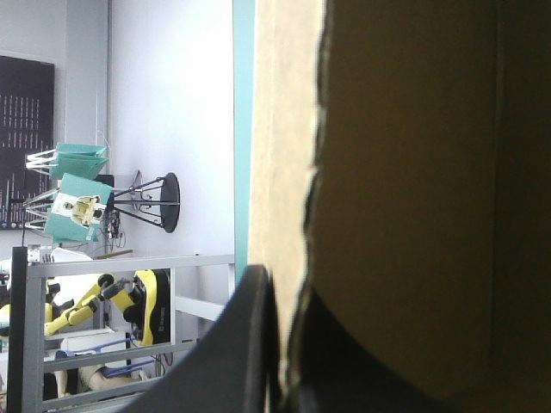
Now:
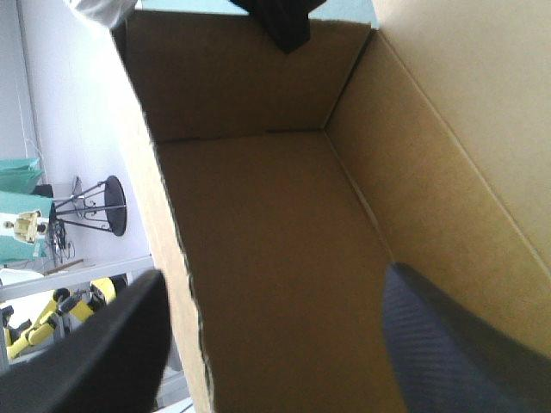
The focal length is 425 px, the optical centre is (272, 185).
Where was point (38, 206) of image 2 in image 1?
[98, 191]
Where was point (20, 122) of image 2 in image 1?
[95, 112]
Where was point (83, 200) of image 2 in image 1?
[141, 193]
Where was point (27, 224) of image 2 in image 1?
[86, 208]
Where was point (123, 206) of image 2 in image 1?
[177, 203]
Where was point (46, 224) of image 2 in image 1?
[102, 210]
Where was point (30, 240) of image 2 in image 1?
[86, 223]
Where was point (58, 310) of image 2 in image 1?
[101, 295]
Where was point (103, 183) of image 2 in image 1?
[162, 179]
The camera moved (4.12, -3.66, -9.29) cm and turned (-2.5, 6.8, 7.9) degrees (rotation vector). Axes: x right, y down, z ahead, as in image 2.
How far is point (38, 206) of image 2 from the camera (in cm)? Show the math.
Match in image 1: (98, 191)
Lens distortion: small
With the camera's turn undone = (98, 191) rotated by (2.5, -6.8, -7.9) degrees = (38, 201)
Disparity in y = 201 − 206 = -5 px, too small to triangulate
Depth by eye ≈ 337.8 cm
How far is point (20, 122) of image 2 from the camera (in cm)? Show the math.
Match in image 1: (95, 112)
Lens distortion: small
With the camera's turn undone = (95, 112) rotated by (2.5, -6.8, -7.9) degrees = (20, 118)
Disparity in y = 118 − 122 = -4 px, too small to triangulate
Depth by eye ≈ 466.5 cm
